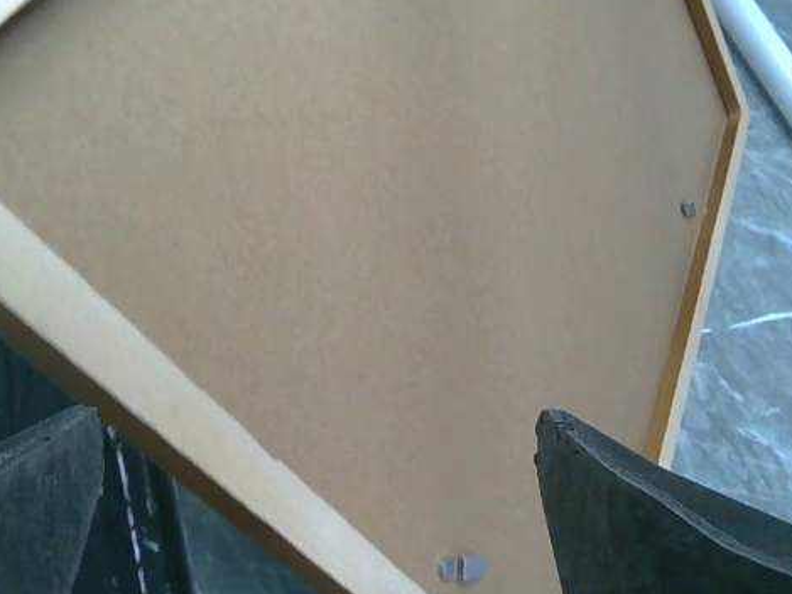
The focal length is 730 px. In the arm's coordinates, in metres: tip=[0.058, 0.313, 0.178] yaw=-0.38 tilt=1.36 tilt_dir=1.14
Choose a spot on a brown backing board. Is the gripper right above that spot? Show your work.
Brown backing board: at (292, 194)
Going straight down, the gripper lands at: (281, 479)
Offset right in the image ≈ -0.004 m
Offset up in the image ≈ 0.075 m
Image right, in the arm's axes = (cos(yaw), sin(yaw)) = (cos(-0.38), sin(-0.38)) = (0.929, -0.371)
Image up, in the arm's axes = (-sin(yaw), cos(yaw)) = (0.371, 0.929)
Move = offset right · image right + offset up · image up = -0.004 · (0.929, -0.371) + 0.075 · (0.371, 0.929) = (0.024, 0.071) m
New position = tip + move = (0.058, 0.313) + (0.024, 0.071) = (0.082, 0.384) m
Length of the move = √(0.024² + 0.071²) = 0.075 m
Lined up (within 0.02 m)? 0.075 ≥ 0.02, so no
